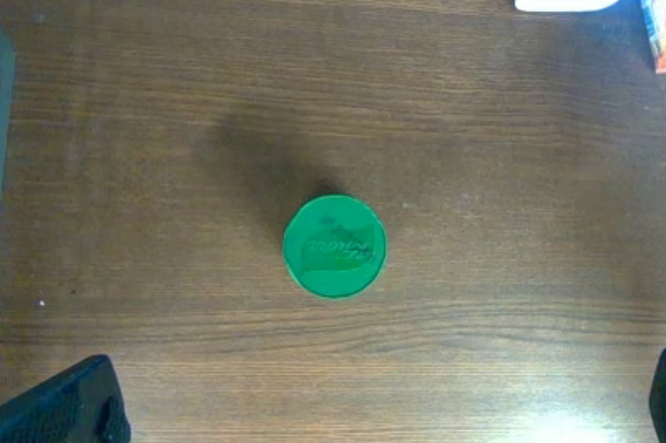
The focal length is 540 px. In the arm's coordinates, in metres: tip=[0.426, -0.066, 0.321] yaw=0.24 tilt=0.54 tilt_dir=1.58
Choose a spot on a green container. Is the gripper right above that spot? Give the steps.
Green container: at (334, 248)
Going straight down, the gripper lands at: (333, 270)
Gap right in the picture ≈ 0.000 m
Gap up in the picture ≈ 0.013 m
Picture right, in the arm's axes = (cos(yaw), sin(yaw)) = (cos(0.24), sin(0.24)) = (0.971, 0.238)
Picture up, in the arm's axes = (-sin(yaw), cos(yaw)) = (-0.238, 0.971)
Move = gap right × picture right + gap up × picture up = 0.000 × (0.971, 0.238) + 0.013 × (-0.238, 0.971) = (-0.003, 0.013) m
New position = tip + move = (0.426, -0.066) + (-0.003, 0.013) = (0.423, -0.053) m
Distance to move = √((-0.003)² + 0.013²) = 0.013 m
Lined up (within 0.02 m)? 0.013 < 0.02, so yes
